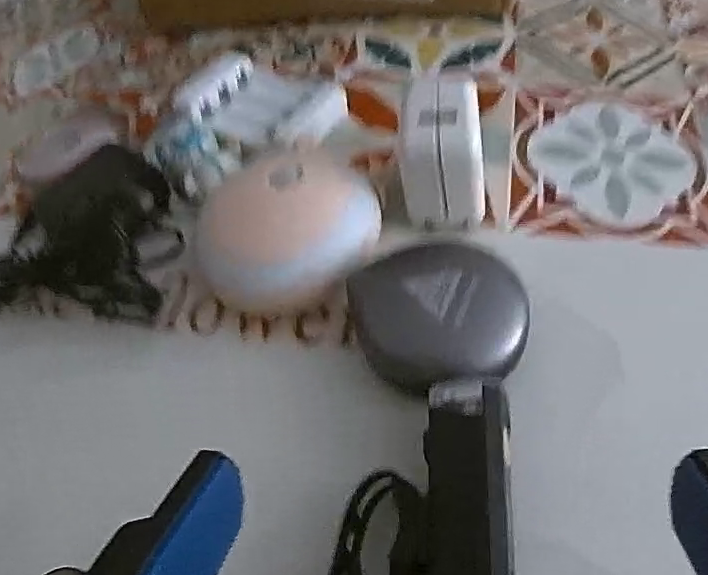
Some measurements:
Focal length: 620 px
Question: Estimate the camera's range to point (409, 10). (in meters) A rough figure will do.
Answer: It's roughly 0.33 m from the lens.

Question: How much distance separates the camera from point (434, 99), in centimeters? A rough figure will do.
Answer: Around 22 cm.

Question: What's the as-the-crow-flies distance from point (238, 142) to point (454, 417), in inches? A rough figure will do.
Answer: They're about 7 in apart.

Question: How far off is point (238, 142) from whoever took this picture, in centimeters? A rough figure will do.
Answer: The depth is 27 cm.

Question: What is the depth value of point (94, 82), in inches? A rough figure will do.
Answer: Maybe 14 in.

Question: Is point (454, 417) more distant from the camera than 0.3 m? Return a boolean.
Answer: False

